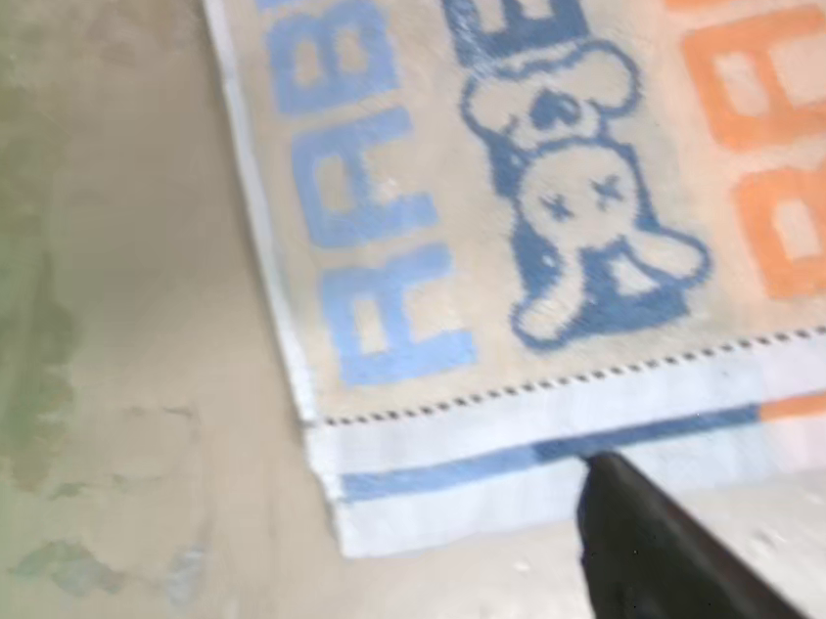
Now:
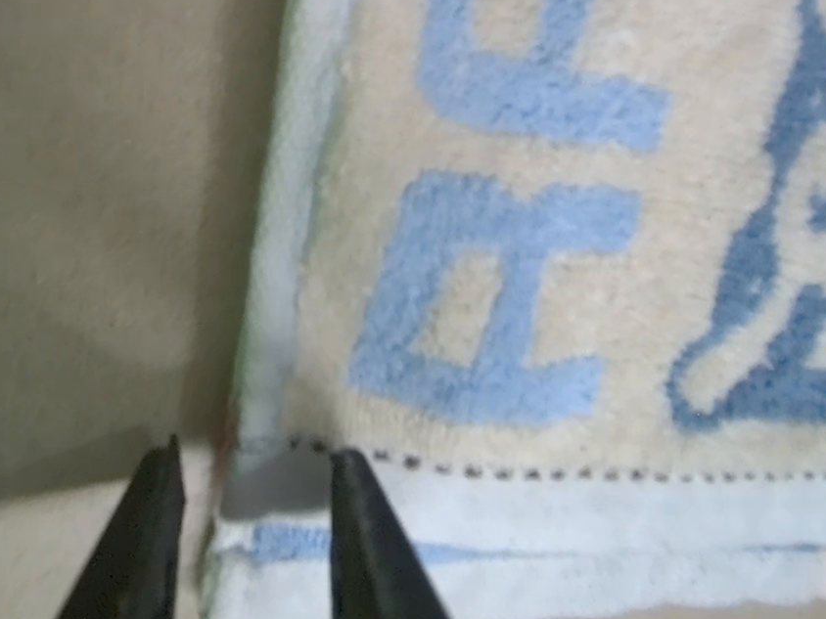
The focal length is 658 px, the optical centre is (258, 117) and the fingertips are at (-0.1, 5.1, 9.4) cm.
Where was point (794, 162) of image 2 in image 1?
[521, 193]
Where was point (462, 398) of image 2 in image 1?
[394, 367]
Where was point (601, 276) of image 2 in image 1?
[441, 287]
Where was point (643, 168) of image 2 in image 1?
[435, 230]
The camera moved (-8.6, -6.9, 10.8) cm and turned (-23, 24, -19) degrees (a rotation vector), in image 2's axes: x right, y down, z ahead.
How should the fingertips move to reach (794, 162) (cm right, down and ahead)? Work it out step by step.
In image 1: (521, 193)
Lens distortion: small
Corrected for the turn = (521, 193) rotated by (23, -24, 19) degrees = (243, -38)
Parallax in x = 243 - 794 = -551 px
Pixels from centre = 243 - 258 = -15 px
Depth = (focal length * move right - pixels from centre * move ahead) / parallax = (658 * (-8.6) - (-15) * 10.8) / (-551) = (-5658.8 - (-162)) / (-551) = -5496.8 / (-551) = 10.0 cm
Right of the camera = (x - centre x) * depth / focal length = (794 - 258) * 10.0 / 658 = 8.1 cm
Down from the camera = (y - centre y) * depth / focal length = (162 - 117) * 10.0 / 658 = 0.7 cm
Offset = (right, down, depth) - fingertips = (8.1, 0.7, 10.0) - (-0.1, 5.1, 9.4) = (8.2, -4.4, 0.6) cm
Between the fingers? no
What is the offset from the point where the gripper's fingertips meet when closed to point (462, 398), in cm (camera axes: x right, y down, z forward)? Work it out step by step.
In image 1: (394, 367)
Lens distortion: small
Corrected for the turn = (394, 367) rotated by (23, -24, 19) degrees = (74, 78)
Parallax in x = 74 - 462 = -388 px
Pixels from centre = 74 - 258 = -184 px
Depth = (focal length * move right - pixels from centre * move ahead) / parallax = (658 * (-8.6) - (-184) * 10.8) / (-388) = (-5658.8 - (-1987.2)) / (-388) = -3671.6 / (-388) = 9.5 cm
Right of the camera: about 3.0 cm
Down from the camera: about 3.8 cm
Offset = (right, down, depth) - fingertips = (3.0, 3.8, 9.5) - (-0.1, 5.1, 9.4) = (3.1, -1.3, 0.1) cm
Between the fingers? maybe
